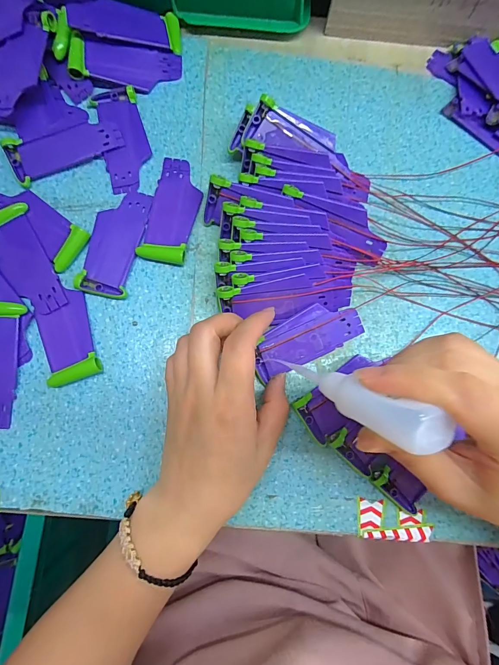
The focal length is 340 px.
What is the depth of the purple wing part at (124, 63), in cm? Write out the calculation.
Endpoints: (67, 56), (180, 78)
Physical size ≈ 9.6 cm
Apparent size = √((180 - 67)² + (78 - 56)²) = 115 px
Depth = focal length · physical size / apparent size = 340 · 9.6 / 115 = 28.4 cm
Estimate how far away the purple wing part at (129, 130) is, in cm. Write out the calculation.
Endpoints: (112, 91), (136, 190)
Physical size ≈ 8.3 cm
Apparent size = √((136 - 112)² + (190 - 91)²) = 102 px
Depth = focal length · physical size / apparent size = 340 · 8.3 / 102 = 27.7 cm
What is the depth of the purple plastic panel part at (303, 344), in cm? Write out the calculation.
Endpoints: (256, 365), (357, 311)
Physical size ≈ 8.6 cm
Apparent size = √((357 - 256)² + (365 - 311)²) = 115 px
Depth = focal length · physical size / apparent size = 340 · 8.6 / 115 = 25.4 cm
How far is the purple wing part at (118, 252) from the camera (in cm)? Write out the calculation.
Endpoints: (132, 192), (102, 296)
Physical size ≈ 8.4 cm
Apparent size = √((132 - 102)² + (296 - 192)²) = 108 px
Depth = focal length · physical size / apparent size = 340 · 8.4 / 108 = 26.4 cm
